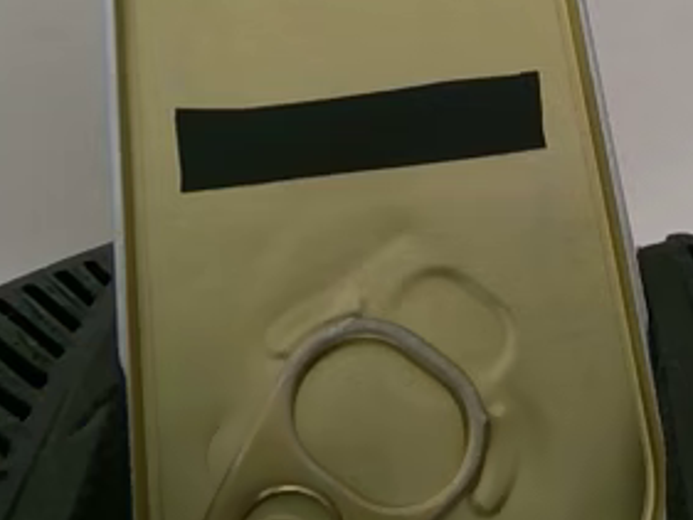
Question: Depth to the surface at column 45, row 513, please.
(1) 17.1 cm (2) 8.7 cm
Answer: (2) 8.7 cm

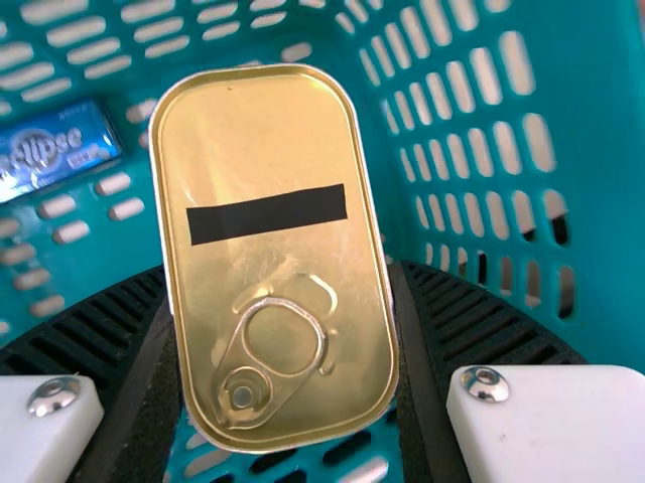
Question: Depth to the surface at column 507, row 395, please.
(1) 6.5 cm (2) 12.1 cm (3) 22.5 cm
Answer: (1) 6.5 cm

